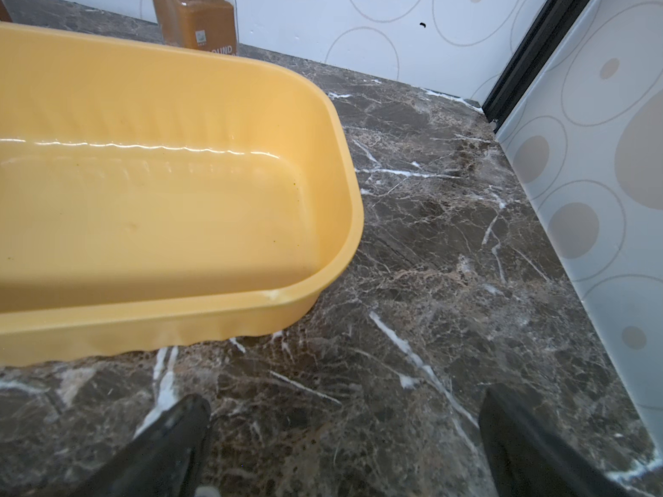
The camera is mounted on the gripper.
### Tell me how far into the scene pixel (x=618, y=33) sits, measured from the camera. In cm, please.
I'd estimate 27.2 cm.

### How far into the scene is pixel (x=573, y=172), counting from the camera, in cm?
The camera is 30.6 cm from pixel (x=573, y=172).

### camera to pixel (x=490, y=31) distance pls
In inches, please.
Roughly 13.9 in from the viewpoint.

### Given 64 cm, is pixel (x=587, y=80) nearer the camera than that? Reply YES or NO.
YES

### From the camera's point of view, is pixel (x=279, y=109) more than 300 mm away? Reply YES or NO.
NO

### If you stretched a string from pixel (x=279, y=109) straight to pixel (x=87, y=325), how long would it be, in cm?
Around 16.4 cm, point to point.

